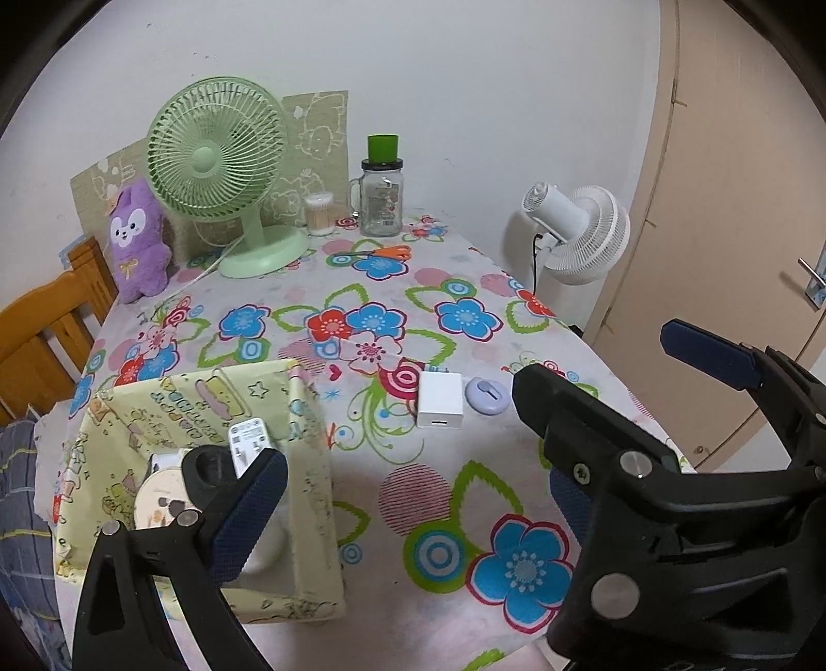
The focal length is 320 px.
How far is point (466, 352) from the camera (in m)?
0.344
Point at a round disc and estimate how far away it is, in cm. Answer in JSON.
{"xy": [161, 498], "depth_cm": 16.3}
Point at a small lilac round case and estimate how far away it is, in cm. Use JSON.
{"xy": [487, 393], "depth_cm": 29.5}
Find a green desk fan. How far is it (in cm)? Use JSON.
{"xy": [222, 171], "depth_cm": 29.0}
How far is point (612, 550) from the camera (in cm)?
3.8
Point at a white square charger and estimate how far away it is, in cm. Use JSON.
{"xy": [439, 400], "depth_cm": 27.0}
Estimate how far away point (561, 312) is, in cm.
126.2
